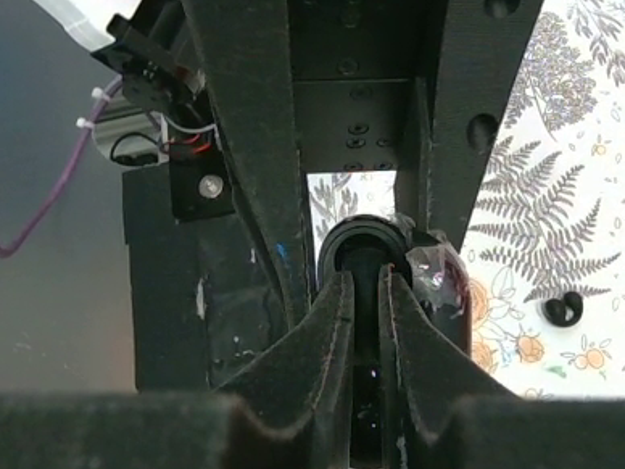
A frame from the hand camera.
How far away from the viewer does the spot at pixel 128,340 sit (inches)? Roughly 19.7 in.
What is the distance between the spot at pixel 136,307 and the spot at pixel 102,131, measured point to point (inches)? Roughly 6.3 in.
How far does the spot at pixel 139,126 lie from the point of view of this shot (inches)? Roughly 21.7 in.
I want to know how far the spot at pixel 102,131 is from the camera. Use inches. Roughly 21.9 in.
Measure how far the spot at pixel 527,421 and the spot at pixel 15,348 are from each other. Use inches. Roughly 21.6 in.
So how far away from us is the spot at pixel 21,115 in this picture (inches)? Roughly 23.0 in.
